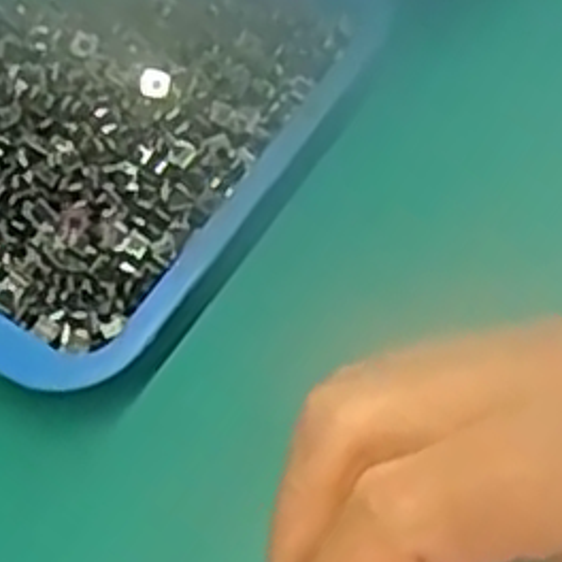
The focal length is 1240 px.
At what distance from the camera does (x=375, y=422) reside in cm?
21.0

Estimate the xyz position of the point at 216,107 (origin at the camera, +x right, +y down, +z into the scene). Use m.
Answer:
(-0.018, -0.047, 0.336)

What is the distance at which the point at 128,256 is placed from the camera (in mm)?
319

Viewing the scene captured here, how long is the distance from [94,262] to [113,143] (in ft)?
0.106

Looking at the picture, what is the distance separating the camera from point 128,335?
31.3 centimetres

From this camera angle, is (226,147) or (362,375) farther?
(226,147)

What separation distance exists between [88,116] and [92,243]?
0.114 feet

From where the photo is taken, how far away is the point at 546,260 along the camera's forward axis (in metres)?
0.372

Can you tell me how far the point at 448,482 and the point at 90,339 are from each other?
144mm

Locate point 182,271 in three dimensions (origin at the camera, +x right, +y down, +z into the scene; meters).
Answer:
(-0.026, -0.002, 0.320)

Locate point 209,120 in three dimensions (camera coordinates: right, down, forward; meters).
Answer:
(-0.019, -0.043, 0.335)

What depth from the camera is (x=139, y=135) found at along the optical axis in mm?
329

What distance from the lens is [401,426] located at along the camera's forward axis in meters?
0.209

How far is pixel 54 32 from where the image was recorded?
337 mm

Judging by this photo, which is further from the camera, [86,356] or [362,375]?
[86,356]

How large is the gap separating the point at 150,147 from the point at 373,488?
0.154 meters

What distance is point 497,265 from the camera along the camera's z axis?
38.0 centimetres

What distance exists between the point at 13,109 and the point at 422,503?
0.185m

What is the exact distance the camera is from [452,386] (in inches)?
8.30
